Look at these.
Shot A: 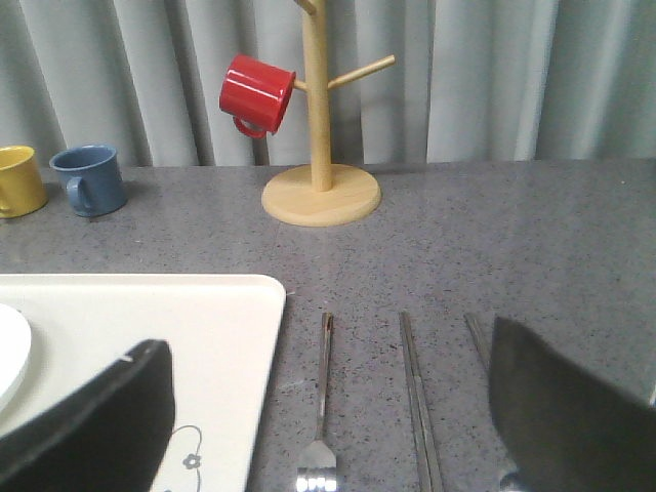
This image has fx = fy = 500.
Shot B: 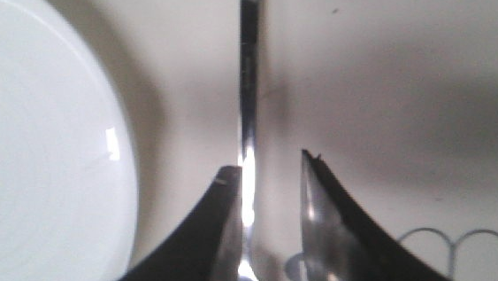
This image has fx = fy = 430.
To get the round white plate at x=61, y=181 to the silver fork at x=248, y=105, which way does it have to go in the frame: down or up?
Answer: up
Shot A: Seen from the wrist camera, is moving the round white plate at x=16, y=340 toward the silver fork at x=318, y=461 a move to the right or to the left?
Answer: right
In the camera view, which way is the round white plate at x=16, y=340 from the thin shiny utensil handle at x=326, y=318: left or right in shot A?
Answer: left
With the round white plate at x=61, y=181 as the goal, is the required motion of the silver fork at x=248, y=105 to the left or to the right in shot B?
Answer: left
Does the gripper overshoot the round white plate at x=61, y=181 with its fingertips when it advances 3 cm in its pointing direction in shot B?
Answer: No.
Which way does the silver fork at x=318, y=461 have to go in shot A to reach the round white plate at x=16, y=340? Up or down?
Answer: up
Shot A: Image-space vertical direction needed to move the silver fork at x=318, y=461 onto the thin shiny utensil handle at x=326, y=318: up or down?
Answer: up
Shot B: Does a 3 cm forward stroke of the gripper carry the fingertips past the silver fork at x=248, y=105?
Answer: No.
